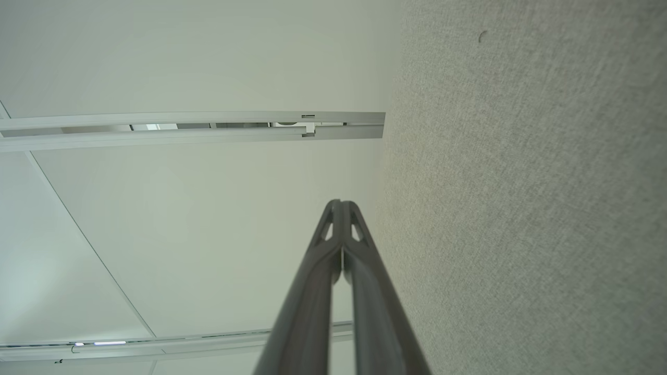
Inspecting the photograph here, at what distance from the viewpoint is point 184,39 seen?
41.4 cm

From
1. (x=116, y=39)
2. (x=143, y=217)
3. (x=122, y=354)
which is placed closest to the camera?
(x=116, y=39)

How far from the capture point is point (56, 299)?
64.2cm

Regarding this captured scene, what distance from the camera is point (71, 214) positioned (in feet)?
1.705

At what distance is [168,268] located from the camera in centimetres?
62.0

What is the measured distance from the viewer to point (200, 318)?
0.728m

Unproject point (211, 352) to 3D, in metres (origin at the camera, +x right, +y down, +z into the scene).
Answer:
(-0.371, 0.517, 0.783)

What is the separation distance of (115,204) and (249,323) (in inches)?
19.08

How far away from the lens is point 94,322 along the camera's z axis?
0.699 m

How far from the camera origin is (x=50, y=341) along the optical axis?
2.399ft

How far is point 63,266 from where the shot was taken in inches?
23.21

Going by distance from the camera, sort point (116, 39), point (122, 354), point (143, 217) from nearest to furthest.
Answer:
1. point (116, 39)
2. point (143, 217)
3. point (122, 354)

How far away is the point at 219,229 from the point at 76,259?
35.6cm

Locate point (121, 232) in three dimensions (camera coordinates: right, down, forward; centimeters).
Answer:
(-46.0, 10.2, 55.5)

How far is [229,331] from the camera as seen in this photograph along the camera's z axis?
77.1 cm

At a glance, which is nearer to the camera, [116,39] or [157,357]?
[116,39]

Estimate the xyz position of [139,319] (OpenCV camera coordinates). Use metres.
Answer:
(-0.541, 0.377, 0.708)

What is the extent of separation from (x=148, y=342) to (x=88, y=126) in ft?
2.221

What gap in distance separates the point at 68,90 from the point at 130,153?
0.141 meters

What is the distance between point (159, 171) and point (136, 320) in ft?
1.686

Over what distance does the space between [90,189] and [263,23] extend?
46.4cm

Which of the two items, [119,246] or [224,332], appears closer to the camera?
[119,246]

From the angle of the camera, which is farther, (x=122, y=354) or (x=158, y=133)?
(x=122, y=354)
